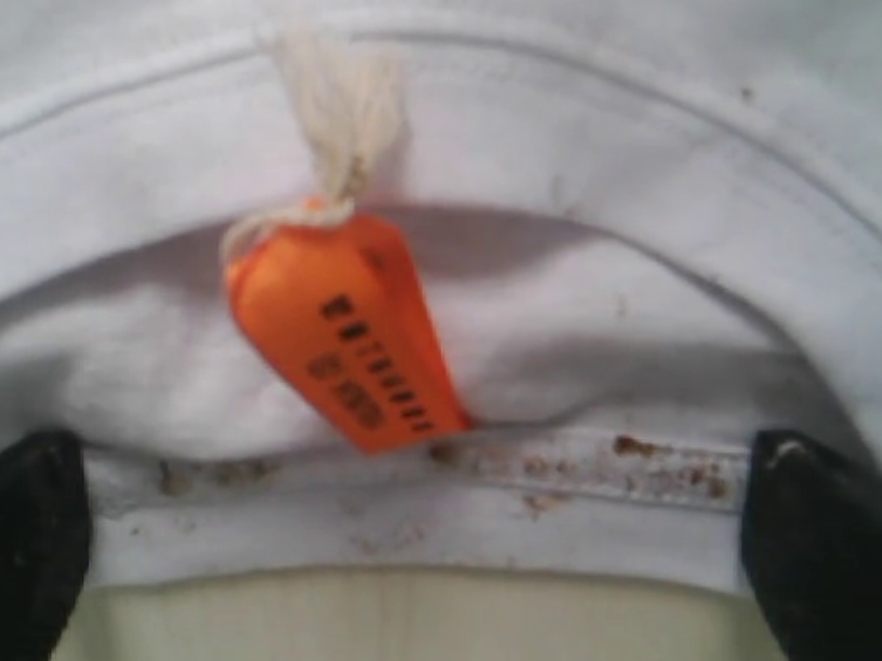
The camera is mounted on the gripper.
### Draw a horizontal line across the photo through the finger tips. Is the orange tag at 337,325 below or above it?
The orange tag at 337,325 appears above the finger tips in the photo.

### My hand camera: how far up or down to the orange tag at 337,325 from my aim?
Target offset 1.3 inches up.

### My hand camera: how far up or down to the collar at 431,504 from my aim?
Target offset 0.2 inches down.

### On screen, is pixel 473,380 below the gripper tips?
No.

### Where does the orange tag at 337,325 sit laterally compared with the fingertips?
Close to 0.4 inches to the left.

